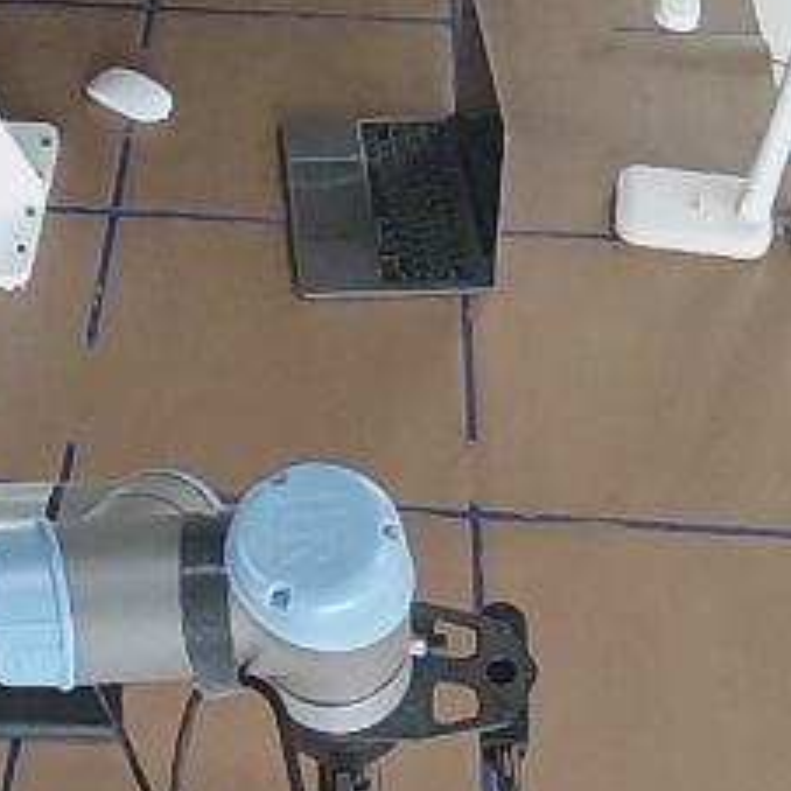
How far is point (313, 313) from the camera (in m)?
1.40
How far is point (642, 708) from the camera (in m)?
1.12
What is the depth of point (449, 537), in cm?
122.6
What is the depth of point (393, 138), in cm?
155.6
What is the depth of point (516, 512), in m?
1.24
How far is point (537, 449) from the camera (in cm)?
128.8
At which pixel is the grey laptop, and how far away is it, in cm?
(414, 201), 149.5 cm
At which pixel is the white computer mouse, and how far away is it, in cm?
(138, 96), 157.0 cm
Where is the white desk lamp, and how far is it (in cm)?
(656, 211), 145.4 cm
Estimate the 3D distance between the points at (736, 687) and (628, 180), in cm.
65.6
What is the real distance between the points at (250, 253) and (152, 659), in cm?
96.0
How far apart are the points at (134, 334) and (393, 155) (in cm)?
40.7
